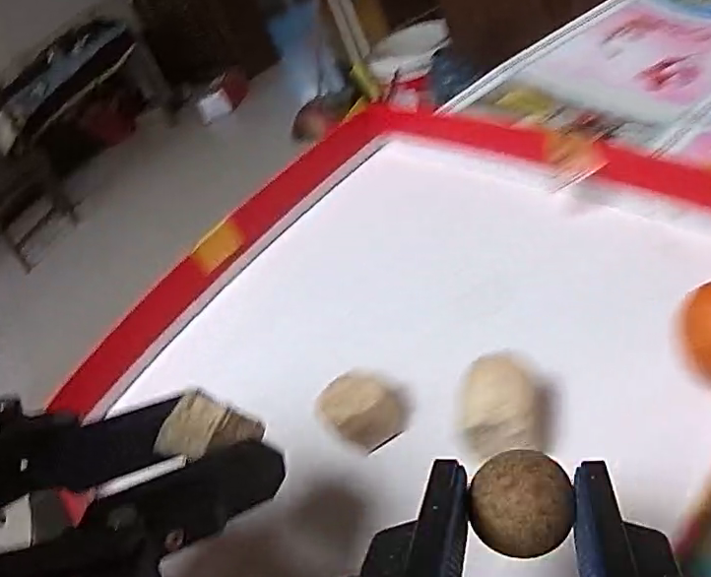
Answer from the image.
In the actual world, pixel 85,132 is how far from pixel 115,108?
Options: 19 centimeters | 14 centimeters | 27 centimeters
27 centimeters

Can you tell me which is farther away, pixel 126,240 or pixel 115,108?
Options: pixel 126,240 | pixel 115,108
pixel 115,108

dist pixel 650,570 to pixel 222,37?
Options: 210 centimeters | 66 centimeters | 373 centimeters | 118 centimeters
373 centimeters

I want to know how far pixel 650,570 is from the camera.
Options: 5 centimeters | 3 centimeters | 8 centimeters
8 centimeters

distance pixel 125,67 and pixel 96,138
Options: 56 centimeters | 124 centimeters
56 centimeters

